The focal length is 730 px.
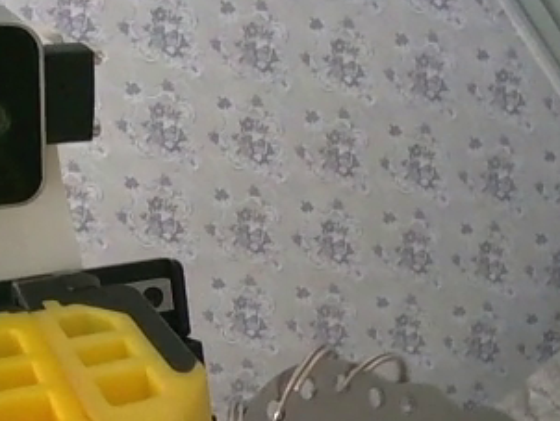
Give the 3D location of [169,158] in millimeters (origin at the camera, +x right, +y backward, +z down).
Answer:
(-106, -693, -49)

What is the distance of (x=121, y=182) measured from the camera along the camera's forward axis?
683 millimetres

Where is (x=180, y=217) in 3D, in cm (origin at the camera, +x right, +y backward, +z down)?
(-9.7, -69.9, 0.8)

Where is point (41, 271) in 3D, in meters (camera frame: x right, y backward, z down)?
(-0.061, -0.179, 0.015)

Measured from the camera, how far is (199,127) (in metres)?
0.70

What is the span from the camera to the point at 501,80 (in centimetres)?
77.1

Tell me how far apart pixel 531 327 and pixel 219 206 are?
37.0cm

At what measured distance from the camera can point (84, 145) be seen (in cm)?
67.1

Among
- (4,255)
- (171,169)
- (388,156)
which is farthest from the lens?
(388,156)

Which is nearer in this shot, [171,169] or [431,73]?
[171,169]

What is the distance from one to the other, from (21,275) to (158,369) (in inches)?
2.44

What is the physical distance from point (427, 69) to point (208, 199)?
0.25 meters

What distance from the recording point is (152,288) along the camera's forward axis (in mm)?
197

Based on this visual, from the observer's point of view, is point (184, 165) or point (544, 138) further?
point (544, 138)

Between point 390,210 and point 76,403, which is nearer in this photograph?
point 76,403

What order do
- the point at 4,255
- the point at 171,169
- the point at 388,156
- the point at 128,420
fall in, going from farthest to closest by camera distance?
the point at 388,156 → the point at 171,169 → the point at 4,255 → the point at 128,420

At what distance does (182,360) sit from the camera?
13.7cm

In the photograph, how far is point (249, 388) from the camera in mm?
730

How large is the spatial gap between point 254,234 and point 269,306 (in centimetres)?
7.5

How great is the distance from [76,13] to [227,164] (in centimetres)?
19.4

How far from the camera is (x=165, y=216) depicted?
2.282 ft

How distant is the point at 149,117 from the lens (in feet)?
2.25

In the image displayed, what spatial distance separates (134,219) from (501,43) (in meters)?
0.41
